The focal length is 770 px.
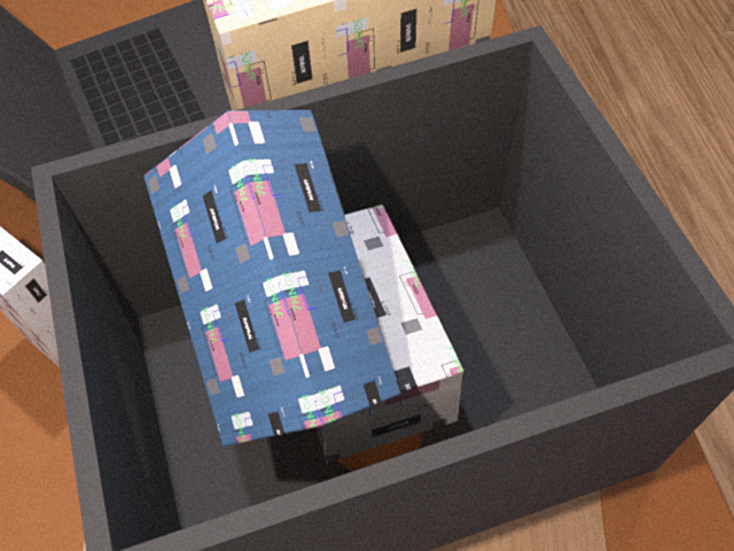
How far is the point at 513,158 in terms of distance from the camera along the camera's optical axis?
71.2 centimetres

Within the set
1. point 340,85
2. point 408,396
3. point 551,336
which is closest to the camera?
point 408,396

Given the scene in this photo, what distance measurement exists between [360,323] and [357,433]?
11.2 centimetres

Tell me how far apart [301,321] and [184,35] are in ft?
1.969

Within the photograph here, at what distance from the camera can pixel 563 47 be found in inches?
68.99

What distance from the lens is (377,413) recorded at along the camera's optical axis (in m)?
0.538

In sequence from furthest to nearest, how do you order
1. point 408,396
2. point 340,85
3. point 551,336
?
point 551,336 > point 340,85 > point 408,396

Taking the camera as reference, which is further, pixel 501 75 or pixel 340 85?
pixel 501 75

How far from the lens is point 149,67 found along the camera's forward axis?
892mm

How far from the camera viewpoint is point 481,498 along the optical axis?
52.7cm

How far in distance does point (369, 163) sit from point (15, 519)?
42.3cm

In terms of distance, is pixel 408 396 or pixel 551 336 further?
pixel 551 336

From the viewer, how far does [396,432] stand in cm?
56.9

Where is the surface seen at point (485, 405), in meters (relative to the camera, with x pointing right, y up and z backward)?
(0.103, -0.113, -0.678)

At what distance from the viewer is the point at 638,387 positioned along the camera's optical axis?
45.2 cm

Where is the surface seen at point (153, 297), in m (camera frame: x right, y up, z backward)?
(-0.199, -0.021, -0.713)

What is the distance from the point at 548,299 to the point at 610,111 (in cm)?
104.7

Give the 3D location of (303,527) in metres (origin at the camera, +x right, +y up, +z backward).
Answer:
(-0.036, -0.144, -0.441)

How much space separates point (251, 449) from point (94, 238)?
0.724 feet

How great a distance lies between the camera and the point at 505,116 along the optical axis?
667 mm

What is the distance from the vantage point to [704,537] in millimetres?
621

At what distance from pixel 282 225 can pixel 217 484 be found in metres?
0.293
